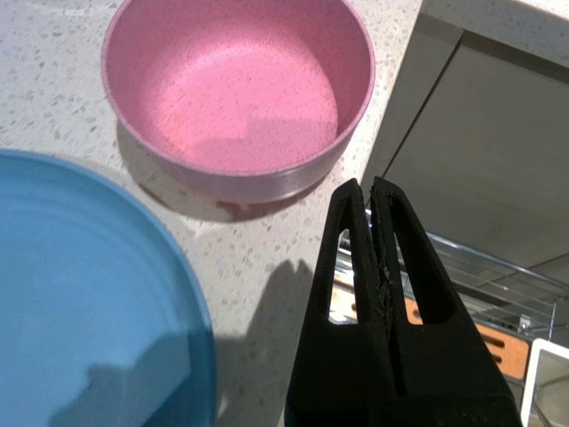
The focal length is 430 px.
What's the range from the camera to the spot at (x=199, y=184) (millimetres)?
192 millimeters

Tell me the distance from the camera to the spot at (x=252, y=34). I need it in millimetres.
248 millimeters

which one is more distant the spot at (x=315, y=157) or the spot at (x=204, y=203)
The spot at (x=204, y=203)

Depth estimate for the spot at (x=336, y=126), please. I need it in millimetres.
233 millimeters

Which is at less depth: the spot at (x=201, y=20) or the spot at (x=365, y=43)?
The spot at (x=365, y=43)

